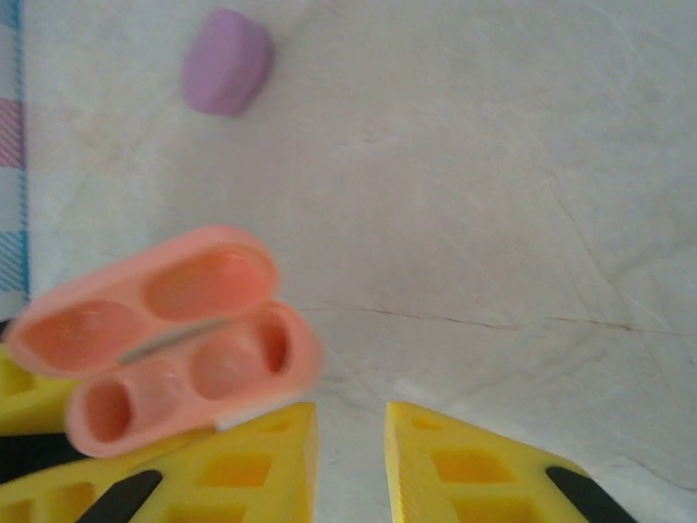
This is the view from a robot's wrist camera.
(1) Approach-axis distance from fingertips to the lilac rounded pebble at 229,60, please. Answer in a sentence.
Solution: That'd be 177 mm.
(2) quick one: wrist camera frame, up or down for the fingers to point at the salmon charging case at 178,340
Tell me briefly.
Solution: Direction: up.
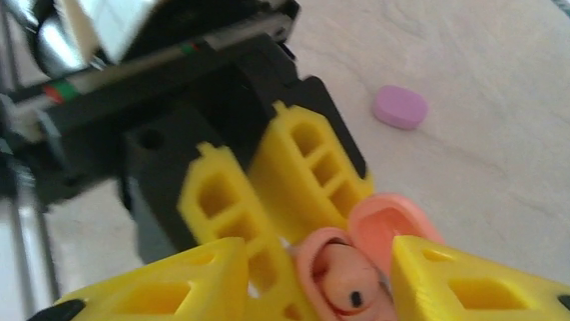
(3) Approach-axis distance from fingertips to the lilac rounded pebble at 400,108, please. Answer in a sentence.
Solution: That'd be 319 mm.
